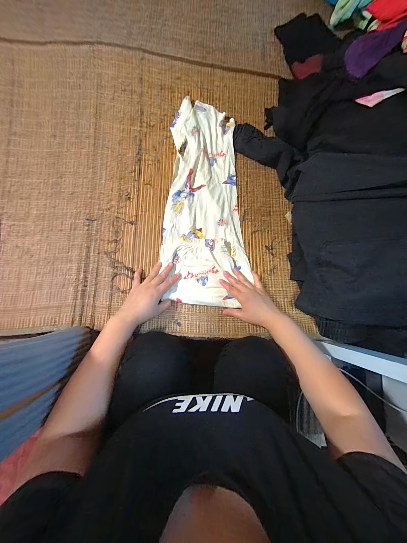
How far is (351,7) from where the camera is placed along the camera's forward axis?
565 mm

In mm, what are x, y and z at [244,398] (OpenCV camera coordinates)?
(60, 188, 292)

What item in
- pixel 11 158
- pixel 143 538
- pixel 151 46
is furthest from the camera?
pixel 151 46

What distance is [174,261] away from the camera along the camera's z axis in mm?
485

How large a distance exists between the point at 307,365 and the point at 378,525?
8.19 inches

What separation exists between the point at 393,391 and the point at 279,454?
455mm

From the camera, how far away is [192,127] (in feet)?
1.749

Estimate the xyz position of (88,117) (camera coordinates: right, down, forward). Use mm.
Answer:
(-306, -409, 522)

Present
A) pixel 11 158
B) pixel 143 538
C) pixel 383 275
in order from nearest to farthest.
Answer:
pixel 143 538, pixel 383 275, pixel 11 158

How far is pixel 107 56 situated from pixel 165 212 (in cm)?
44.9

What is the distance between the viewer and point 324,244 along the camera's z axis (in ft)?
1.344

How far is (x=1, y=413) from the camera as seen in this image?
0.229 m

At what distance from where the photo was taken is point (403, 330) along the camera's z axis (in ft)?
1.249

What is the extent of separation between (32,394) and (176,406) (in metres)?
0.201

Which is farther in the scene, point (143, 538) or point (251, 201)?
point (251, 201)

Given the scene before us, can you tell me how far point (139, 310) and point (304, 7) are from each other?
1.053m

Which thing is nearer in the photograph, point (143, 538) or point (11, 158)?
point (143, 538)

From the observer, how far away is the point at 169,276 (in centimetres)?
47.3

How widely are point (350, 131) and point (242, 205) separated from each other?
0.255 meters

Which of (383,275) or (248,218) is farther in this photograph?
(248,218)

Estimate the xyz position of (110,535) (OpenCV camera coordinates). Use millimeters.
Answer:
(-70, 199, 148)

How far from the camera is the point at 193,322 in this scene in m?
0.466

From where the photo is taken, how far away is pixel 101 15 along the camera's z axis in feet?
1.847
